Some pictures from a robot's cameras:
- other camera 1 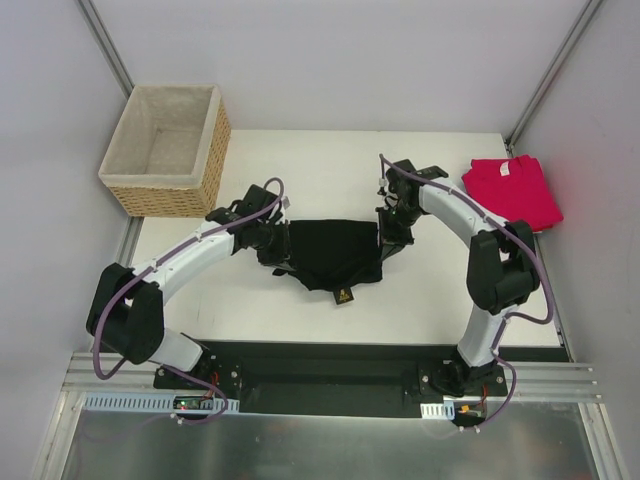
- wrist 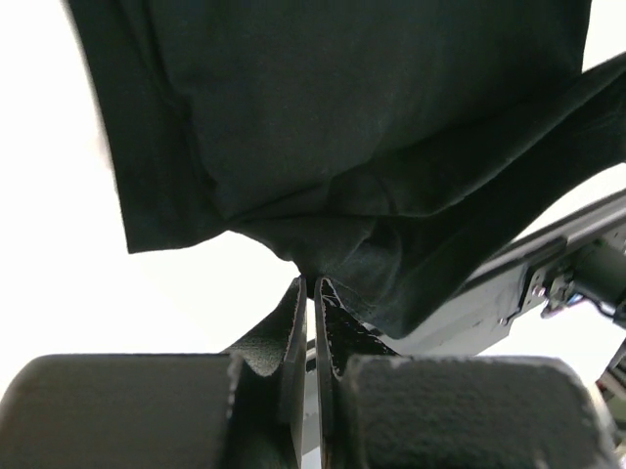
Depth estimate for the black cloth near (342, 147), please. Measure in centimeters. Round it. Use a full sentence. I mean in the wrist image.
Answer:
The black cloth near (342, 147) has a depth from the camera of 18 cm.
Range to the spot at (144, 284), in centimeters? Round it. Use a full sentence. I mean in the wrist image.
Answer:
The depth of the spot at (144, 284) is 22 cm.
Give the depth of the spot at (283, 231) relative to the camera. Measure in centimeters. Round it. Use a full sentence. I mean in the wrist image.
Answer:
The camera depth at the spot at (283, 231) is 17 cm.
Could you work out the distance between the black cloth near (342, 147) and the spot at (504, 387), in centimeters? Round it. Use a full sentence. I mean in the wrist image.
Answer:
The distance of the black cloth near (342, 147) from the spot at (504, 387) is about 16 cm.
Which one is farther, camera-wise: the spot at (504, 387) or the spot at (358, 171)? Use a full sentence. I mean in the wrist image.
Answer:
Between the spot at (358, 171) and the spot at (504, 387), the one that lies farther from the camera is the spot at (358, 171).
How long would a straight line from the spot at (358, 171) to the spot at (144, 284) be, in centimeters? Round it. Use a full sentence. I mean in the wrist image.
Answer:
The segment joining the spot at (358, 171) and the spot at (144, 284) has a length of 13 cm.
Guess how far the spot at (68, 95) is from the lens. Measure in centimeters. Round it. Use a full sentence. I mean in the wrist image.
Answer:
Relative to the camera, the spot at (68, 95) sits at a depth of 15 cm.
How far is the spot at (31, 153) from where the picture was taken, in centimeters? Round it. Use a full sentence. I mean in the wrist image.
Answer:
The photo places the spot at (31, 153) at a depth of 16 cm.
